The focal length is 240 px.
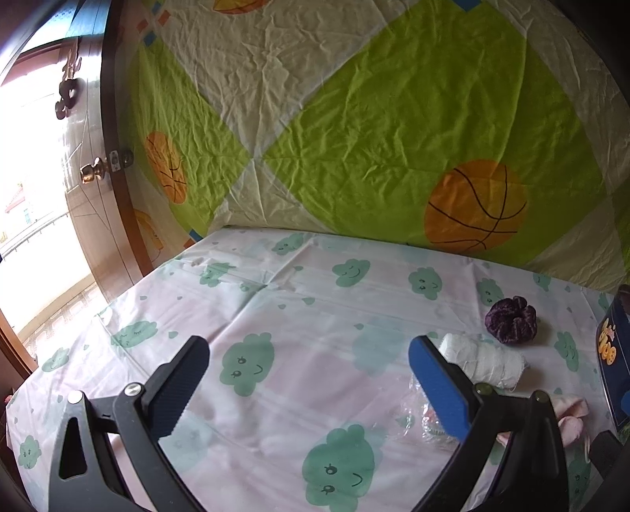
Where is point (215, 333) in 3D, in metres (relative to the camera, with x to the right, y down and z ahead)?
(-0.094, 0.065, 0.225)

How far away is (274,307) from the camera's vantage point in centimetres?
25.5

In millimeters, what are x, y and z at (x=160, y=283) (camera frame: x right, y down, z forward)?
(-218, 21, 309)

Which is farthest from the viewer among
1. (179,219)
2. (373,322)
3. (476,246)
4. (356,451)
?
(179,219)

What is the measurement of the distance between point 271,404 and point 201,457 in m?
0.070

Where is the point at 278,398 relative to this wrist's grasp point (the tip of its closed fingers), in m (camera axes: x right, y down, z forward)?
(-0.022, 0.063, 0.033)

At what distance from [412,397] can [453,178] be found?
244 mm

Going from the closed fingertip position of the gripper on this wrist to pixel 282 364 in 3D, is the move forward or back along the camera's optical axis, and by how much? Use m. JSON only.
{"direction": "forward", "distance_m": 0.061}

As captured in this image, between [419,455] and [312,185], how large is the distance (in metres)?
0.329

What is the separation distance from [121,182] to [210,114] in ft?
1.164

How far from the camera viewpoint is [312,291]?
277 mm

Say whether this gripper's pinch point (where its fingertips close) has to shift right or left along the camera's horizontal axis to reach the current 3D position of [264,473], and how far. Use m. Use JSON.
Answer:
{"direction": "left", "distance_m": 0.028}

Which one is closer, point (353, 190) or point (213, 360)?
point (213, 360)

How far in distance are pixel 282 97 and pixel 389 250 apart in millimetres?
264

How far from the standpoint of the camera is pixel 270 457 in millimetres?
122

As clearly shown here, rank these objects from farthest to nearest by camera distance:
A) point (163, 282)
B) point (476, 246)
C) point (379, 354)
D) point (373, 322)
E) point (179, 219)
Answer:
point (179, 219)
point (163, 282)
point (476, 246)
point (373, 322)
point (379, 354)

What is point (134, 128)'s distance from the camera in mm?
383

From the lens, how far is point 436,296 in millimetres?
250

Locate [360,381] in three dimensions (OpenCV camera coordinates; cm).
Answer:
(4.1, 8.8, 17.2)

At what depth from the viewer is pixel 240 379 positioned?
179mm

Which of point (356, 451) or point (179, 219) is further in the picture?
point (179, 219)

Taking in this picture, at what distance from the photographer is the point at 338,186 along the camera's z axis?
1.019ft

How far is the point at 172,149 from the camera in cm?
37.8

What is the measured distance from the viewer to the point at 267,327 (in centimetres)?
23.1

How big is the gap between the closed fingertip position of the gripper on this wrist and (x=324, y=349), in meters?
0.082

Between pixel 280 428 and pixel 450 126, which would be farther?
pixel 450 126

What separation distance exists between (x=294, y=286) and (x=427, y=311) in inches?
6.10
